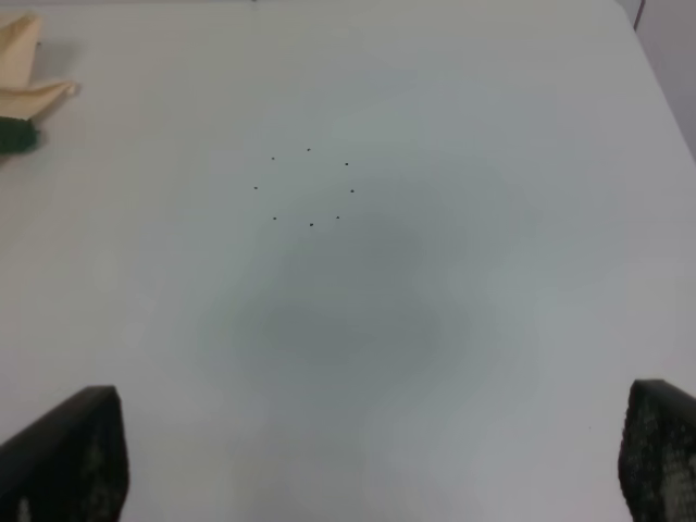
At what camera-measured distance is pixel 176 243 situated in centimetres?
45.9

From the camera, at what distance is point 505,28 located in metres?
0.626

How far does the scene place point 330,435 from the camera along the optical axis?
0.360 metres

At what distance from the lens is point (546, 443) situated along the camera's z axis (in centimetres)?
35.2

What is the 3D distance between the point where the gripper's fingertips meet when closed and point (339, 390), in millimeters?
261

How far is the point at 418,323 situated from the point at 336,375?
0.203 ft

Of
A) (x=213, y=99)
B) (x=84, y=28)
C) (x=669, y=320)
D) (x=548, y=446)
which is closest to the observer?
(x=548, y=446)

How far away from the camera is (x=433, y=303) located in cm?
41.6

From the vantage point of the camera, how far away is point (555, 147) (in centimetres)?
51.0

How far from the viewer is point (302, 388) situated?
1.245 ft

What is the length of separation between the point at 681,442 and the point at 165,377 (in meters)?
0.330

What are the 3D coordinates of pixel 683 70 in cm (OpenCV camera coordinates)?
(31.1, -18.0, 61.0)

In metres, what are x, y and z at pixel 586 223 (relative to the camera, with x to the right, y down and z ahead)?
(0.167, -0.029, 0.456)

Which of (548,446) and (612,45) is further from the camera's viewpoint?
(612,45)

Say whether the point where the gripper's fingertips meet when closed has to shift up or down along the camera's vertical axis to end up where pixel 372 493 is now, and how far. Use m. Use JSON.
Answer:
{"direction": "down", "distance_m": 0.086}

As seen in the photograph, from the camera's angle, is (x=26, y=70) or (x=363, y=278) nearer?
(x=363, y=278)

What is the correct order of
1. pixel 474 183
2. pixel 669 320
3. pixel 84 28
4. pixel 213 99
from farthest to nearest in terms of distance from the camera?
1. pixel 84 28
2. pixel 213 99
3. pixel 474 183
4. pixel 669 320

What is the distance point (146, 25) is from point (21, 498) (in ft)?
2.138

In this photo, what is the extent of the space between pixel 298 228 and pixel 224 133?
130 millimetres

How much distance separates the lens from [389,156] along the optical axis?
51.2 centimetres

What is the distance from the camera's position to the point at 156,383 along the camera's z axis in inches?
15.20

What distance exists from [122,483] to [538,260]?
362 millimetres

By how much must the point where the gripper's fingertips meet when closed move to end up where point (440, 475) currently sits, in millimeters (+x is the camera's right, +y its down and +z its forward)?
(45, 79, 223)

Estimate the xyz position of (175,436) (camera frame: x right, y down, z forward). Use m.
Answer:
(-0.094, 0.094, 0.363)

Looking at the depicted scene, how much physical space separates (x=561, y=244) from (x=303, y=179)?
192 millimetres

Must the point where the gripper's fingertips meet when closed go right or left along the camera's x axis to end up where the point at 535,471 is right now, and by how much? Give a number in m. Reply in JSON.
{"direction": "right", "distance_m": 0.094}

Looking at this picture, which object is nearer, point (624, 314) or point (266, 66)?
point (624, 314)
